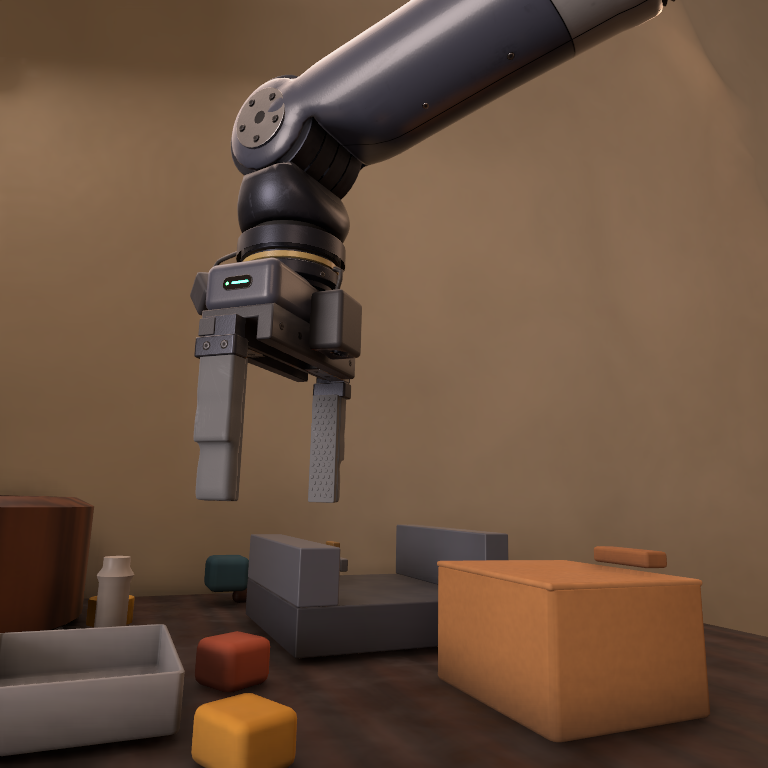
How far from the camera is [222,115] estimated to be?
41.18 inches

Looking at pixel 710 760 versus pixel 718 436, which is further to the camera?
pixel 718 436

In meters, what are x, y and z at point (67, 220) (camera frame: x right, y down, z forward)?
(-0.485, -0.250, 0.913)

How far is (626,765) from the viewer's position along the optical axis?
1.106ft

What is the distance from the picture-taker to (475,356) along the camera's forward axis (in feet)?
3.866

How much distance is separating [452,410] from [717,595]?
2.543 feet

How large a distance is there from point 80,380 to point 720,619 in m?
1.385

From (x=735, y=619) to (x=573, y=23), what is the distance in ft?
4.738

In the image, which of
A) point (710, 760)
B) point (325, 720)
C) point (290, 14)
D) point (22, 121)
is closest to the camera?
point (710, 760)

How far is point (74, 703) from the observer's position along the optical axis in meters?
0.334

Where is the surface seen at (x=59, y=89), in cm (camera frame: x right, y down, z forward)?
(-51.2, -46.5, 94.1)

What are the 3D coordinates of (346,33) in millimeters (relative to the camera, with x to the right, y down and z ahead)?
(-74, -695, 1183)

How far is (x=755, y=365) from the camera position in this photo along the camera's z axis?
1527 millimetres

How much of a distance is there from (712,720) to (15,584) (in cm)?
59.1

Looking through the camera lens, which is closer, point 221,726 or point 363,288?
point 221,726

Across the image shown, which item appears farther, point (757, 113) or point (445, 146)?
point (757, 113)

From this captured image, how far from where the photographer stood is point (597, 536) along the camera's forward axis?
4.025ft

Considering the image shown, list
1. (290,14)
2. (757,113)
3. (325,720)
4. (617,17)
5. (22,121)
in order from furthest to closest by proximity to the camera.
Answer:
(757,113) > (290,14) > (22,121) > (325,720) > (617,17)

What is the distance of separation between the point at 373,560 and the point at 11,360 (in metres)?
0.637

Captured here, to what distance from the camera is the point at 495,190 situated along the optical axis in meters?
1.271

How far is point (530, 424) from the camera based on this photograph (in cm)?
120.5

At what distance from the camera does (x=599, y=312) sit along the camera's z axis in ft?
4.380

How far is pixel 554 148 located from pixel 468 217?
0.321 m
